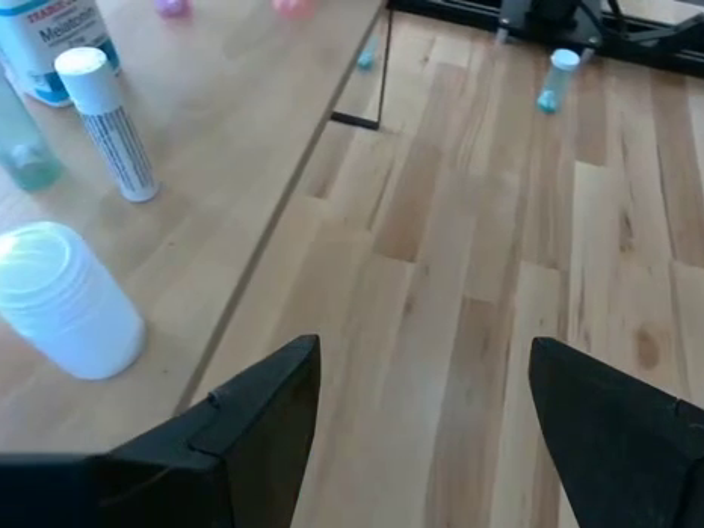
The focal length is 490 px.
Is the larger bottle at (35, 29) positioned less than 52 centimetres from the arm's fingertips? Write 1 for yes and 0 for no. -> 1
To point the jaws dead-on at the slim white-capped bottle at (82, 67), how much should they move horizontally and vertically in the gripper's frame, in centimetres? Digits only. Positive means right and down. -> -12.6, -6.7
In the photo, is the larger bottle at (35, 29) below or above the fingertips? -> above
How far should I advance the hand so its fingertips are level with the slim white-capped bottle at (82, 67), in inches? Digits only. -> 3.9
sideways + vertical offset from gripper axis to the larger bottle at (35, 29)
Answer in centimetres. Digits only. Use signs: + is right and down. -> -18.4, -8.8
